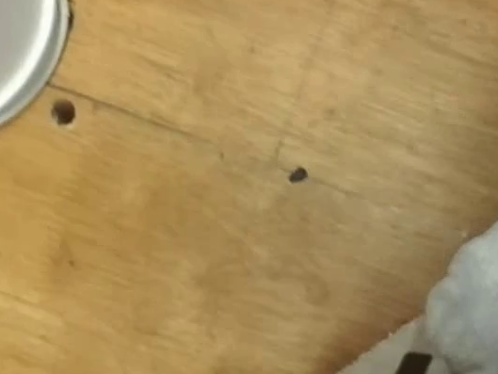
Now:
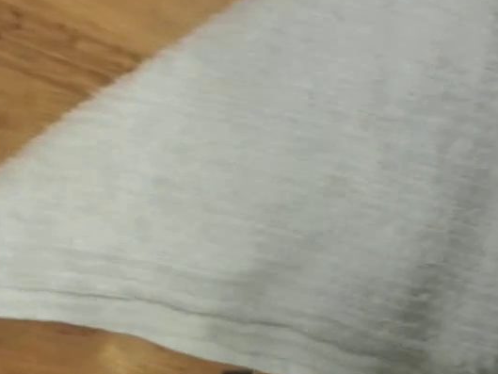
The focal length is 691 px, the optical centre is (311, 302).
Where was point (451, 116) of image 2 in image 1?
out of view
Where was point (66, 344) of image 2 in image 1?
out of view
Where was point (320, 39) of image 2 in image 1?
out of view
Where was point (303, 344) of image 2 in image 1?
out of view
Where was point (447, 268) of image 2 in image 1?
out of view
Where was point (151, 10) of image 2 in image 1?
out of view
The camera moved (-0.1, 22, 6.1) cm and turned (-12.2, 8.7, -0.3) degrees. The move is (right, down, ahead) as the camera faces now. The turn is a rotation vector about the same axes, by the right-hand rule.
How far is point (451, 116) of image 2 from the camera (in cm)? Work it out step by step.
Match in image 1: out of view, so can't triangulate
Depth ~ 21.3 cm
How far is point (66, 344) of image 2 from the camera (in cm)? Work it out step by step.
Match in image 1: out of view, so can't triangulate
Depth ~ 23.0 cm
